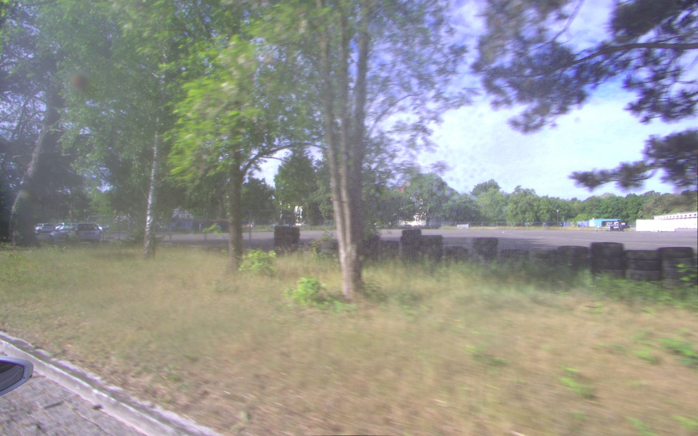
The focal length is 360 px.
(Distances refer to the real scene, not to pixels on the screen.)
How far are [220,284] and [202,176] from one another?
3.51 metres

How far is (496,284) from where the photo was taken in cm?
644

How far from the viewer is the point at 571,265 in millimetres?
7033

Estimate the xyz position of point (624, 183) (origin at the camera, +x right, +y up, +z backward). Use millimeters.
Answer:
(5169, 743, -6708)

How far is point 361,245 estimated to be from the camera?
5.54m

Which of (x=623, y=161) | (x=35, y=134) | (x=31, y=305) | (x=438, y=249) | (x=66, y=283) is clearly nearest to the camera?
(x=31, y=305)

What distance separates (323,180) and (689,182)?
23.4 ft

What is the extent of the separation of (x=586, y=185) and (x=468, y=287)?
3007mm

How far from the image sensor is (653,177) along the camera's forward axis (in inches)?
248

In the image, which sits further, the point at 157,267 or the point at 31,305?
the point at 157,267

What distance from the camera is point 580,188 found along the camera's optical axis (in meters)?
6.91

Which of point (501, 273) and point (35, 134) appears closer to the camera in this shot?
point (501, 273)

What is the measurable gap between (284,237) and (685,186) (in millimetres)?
10962

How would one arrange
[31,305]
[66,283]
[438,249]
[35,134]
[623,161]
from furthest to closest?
[35,134]
[438,249]
[66,283]
[623,161]
[31,305]

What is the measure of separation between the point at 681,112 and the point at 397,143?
17.3ft

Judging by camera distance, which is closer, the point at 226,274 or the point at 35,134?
the point at 226,274

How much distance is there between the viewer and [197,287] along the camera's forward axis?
21.5 ft

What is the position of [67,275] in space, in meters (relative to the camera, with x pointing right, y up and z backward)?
(-5.97, -1.03, -7.57)

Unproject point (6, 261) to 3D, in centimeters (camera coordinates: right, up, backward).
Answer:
(-957, -99, -996)

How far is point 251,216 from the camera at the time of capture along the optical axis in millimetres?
17091

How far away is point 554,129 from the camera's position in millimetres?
6108

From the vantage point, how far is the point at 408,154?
550 centimetres

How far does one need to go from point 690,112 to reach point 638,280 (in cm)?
293
